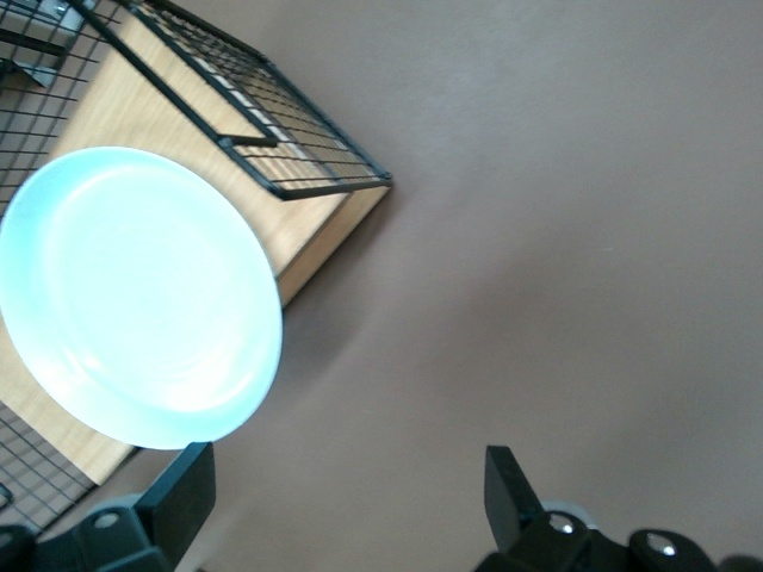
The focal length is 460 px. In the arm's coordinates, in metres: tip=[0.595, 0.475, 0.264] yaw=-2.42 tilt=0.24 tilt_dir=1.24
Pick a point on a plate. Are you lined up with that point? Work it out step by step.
Plate: at (141, 304)
Spot straight below the gripper: (432, 284)
Error right in the image ≈ -0.171 m
Error up in the image ≈ 0.018 m (measured in the arm's xy plane; from this camera angle, the point appears below the landing spot)
Image right, in the arm's axes = (cos(yaw), sin(yaw)) = (cos(-2.42), sin(-2.42)) = (-0.751, -0.661)
Image up, in the arm's axes = (-sin(yaw), cos(yaw)) = (0.661, -0.751)
Move = error right · image right + error up · image up = -0.171 · (-0.751, -0.661) + 0.018 · (0.661, -0.751) = (0.140, 0.100) m
New position = tip + move = (0.595, 0.475) + (0.140, 0.100) = (0.735, 0.575) m
Length of the move = √(0.140² + 0.100²) = 0.172 m
Lined up (within 0.02 m)? 0.172 ≥ 0.02, so no
